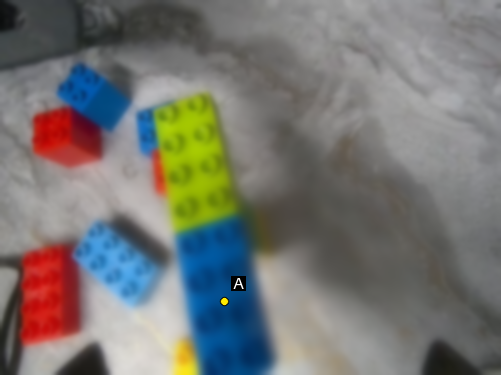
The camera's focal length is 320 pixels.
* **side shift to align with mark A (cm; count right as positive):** -2.1
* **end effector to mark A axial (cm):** 4.3
